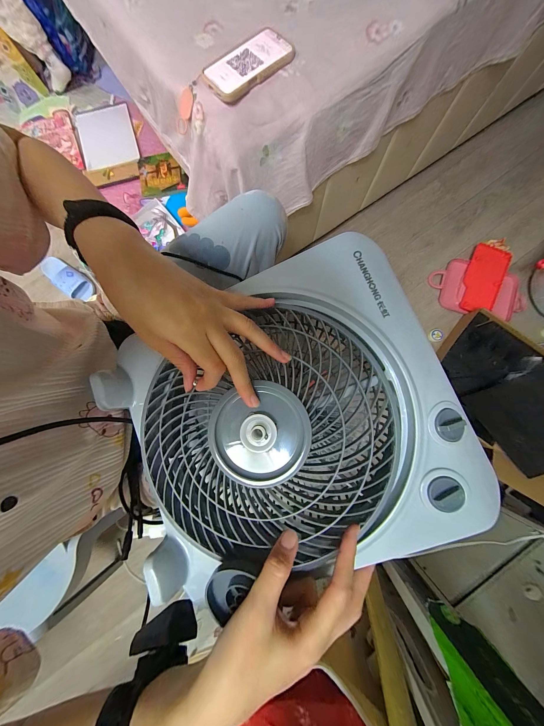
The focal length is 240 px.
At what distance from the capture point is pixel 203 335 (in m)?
0.183

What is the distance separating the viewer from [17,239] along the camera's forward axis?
0.228 m

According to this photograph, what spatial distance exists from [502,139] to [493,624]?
1.606m

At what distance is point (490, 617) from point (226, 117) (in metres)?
1.098

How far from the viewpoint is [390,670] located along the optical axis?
1.276ft

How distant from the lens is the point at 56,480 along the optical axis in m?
0.223

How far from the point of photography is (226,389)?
0.748 feet

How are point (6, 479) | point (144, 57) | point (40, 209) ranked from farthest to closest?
1. point (144, 57)
2. point (40, 209)
3. point (6, 479)

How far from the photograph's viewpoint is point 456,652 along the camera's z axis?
29.0cm

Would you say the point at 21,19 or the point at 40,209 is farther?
the point at 21,19

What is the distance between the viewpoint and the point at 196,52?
435 mm

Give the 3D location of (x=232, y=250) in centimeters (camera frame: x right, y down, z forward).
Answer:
(-6.6, -18.5, 38.9)

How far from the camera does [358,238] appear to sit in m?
0.249

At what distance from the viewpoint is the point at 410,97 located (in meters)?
0.520

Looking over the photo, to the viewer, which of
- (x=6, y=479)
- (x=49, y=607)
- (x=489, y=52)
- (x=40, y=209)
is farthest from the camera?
(x=489, y=52)

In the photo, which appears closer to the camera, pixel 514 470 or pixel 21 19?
pixel 514 470

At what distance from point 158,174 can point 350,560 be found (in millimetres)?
1235

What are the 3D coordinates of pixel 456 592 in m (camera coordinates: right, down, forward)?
(0.441, 0.549, 0.564)

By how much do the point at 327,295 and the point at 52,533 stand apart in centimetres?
36.2

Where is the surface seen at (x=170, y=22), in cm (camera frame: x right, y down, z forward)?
(-18.6, -62.4, 43.2)

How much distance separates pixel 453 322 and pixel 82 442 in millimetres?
1051

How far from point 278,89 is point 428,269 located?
2.444 feet

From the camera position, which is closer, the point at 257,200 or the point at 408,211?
the point at 257,200
